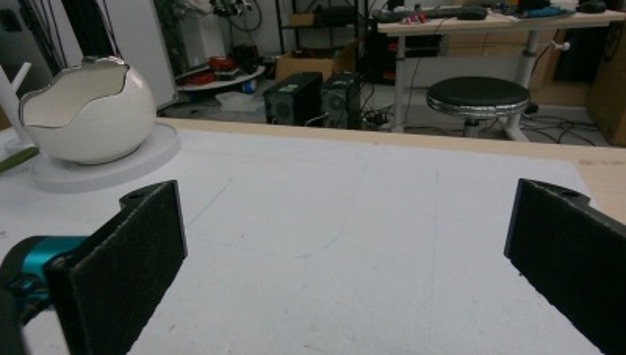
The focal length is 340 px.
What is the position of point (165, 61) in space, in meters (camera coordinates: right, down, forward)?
(-1.118, -0.874, 2.540)

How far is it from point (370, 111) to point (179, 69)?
1.720 m

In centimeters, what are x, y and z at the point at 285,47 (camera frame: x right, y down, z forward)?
(-26.2, -123.3, 322.8)

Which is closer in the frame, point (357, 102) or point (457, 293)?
point (457, 293)

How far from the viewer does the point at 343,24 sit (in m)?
2.761

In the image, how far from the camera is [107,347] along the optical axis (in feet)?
0.196

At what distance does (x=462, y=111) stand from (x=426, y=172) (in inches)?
33.63

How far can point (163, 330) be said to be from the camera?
0.201 meters

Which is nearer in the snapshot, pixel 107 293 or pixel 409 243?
pixel 107 293

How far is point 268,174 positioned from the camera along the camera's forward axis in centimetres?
35.8

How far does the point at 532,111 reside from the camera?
2095mm

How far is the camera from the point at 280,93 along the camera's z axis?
165.8 cm

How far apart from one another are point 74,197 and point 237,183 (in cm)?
17.1

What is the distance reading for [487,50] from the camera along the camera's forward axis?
199.4cm

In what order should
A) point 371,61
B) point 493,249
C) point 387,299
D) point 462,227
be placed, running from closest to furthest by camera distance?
point 387,299
point 493,249
point 462,227
point 371,61

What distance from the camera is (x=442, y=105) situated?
1.123 metres

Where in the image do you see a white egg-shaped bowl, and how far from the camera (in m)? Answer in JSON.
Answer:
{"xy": [86, 110], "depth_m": 0.327}

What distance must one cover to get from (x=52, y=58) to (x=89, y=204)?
1368 mm
